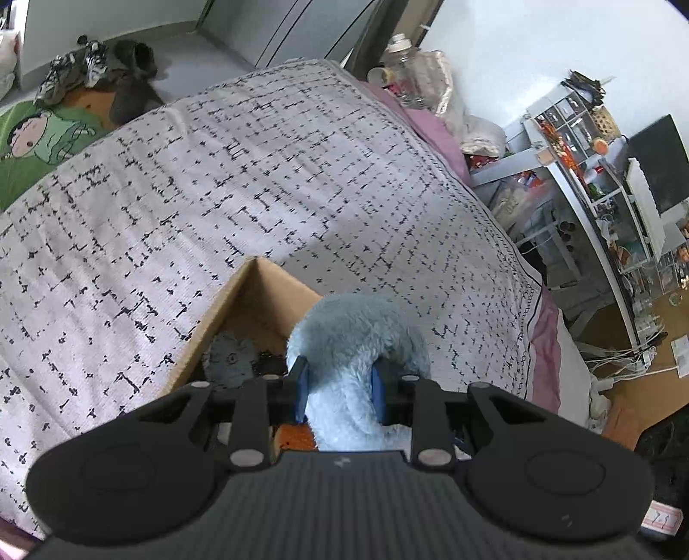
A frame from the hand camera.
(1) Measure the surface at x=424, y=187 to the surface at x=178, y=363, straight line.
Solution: 52.9 centimetres
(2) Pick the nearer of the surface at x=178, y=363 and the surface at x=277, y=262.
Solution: the surface at x=178, y=363
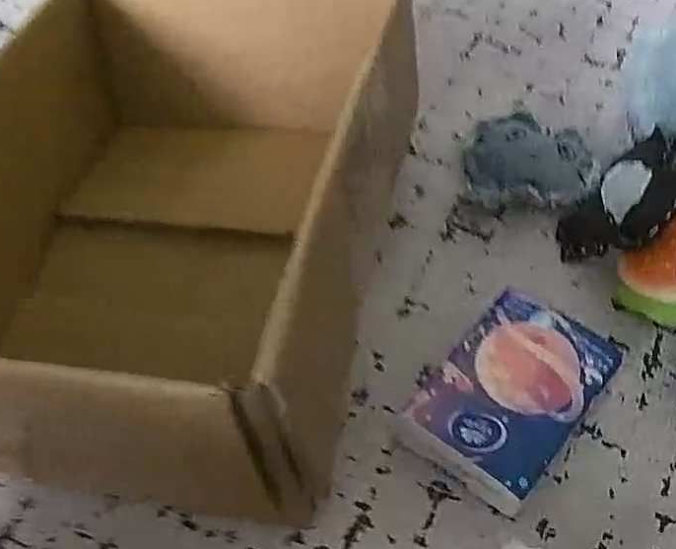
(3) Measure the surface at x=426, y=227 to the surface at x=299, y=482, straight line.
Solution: 14.5 centimetres
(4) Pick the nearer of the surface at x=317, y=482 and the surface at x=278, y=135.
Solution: the surface at x=317, y=482
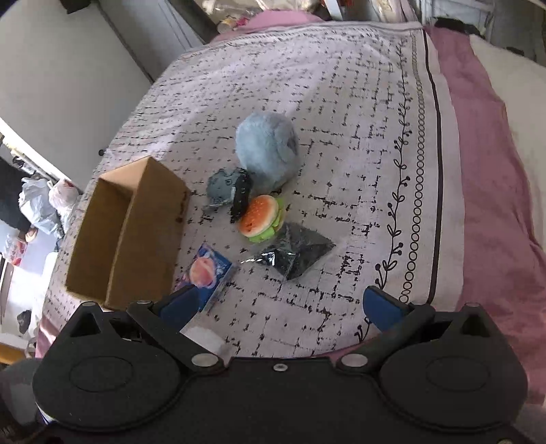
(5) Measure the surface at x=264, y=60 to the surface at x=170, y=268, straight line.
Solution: 47.9 centimetres
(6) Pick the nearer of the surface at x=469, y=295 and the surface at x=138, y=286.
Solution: the surface at x=469, y=295
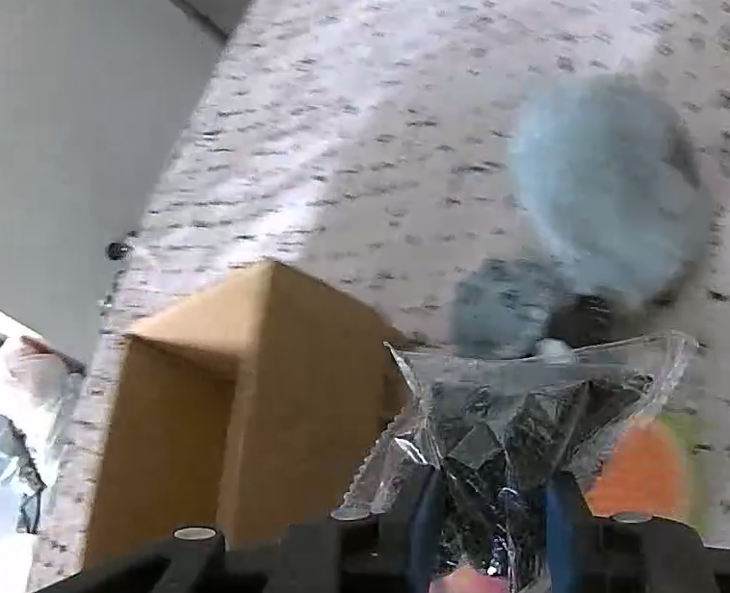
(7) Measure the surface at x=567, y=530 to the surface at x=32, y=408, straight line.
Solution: 158.9 centimetres
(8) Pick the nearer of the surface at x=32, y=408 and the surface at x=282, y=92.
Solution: the surface at x=282, y=92
